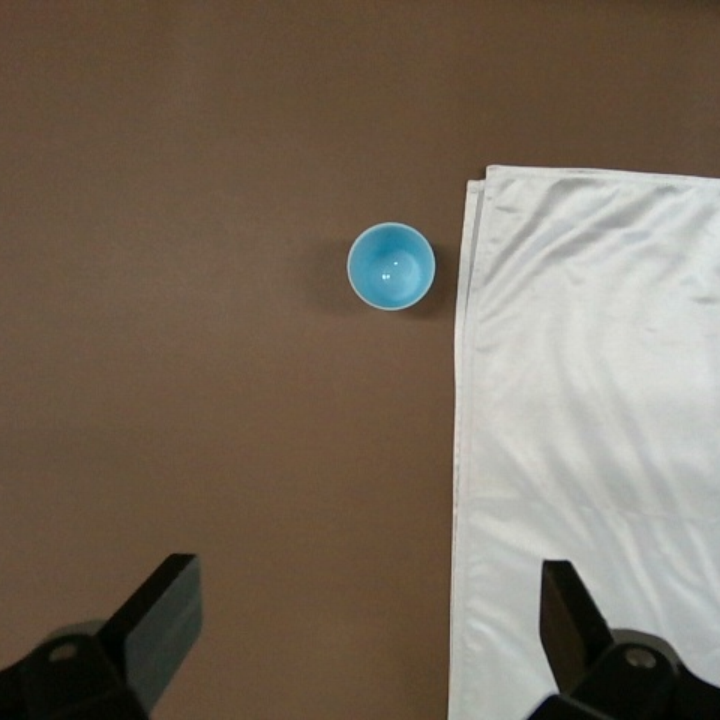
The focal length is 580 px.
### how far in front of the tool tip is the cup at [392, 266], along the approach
roughly 43.1 cm

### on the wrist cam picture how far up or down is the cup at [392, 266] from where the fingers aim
12.5 cm up

